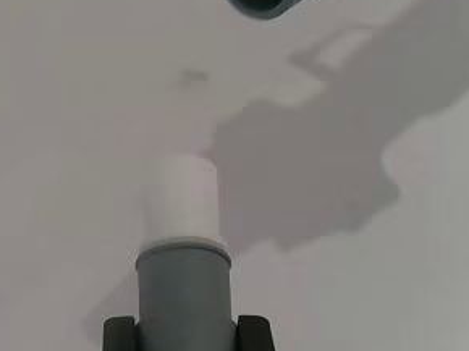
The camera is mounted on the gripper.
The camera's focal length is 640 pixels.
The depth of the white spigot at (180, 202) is 17.6 centimeters.
